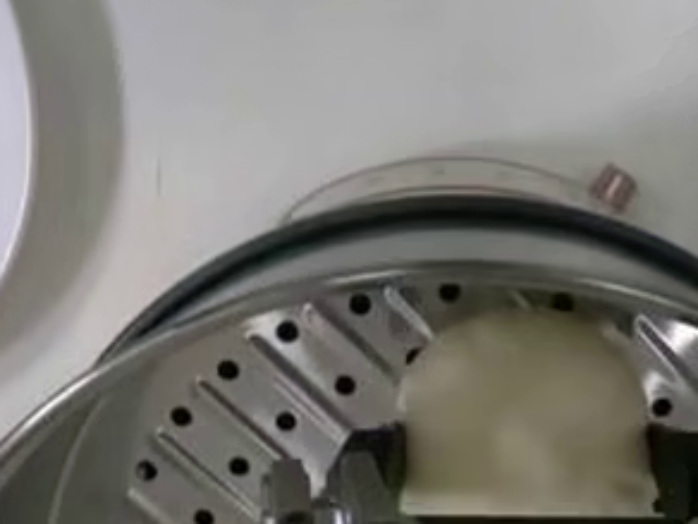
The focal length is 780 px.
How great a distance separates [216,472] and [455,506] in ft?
0.29

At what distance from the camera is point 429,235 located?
22.8 cm

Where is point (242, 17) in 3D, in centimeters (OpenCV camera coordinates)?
(-4.7, -11.2, 37.4)

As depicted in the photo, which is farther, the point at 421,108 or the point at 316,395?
the point at 421,108

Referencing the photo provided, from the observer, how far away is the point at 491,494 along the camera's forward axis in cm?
21.8

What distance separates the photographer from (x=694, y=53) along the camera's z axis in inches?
13.93

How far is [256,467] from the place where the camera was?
0.883 ft

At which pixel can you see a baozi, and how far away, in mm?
[519, 410], 222 mm

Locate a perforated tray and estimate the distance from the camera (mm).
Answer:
(209, 446), 269 mm

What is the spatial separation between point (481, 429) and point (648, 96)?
0.22 m

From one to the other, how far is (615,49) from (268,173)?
17.7cm

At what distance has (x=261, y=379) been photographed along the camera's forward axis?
0.854 feet

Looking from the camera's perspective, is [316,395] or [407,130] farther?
[407,130]

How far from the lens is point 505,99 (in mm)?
370

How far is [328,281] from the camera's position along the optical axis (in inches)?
7.13

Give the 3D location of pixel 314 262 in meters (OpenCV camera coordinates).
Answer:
(-0.008, 0.000, 0.218)

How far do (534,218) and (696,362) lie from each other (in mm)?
80

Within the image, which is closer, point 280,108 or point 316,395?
point 316,395

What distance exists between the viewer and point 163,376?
0.866 ft
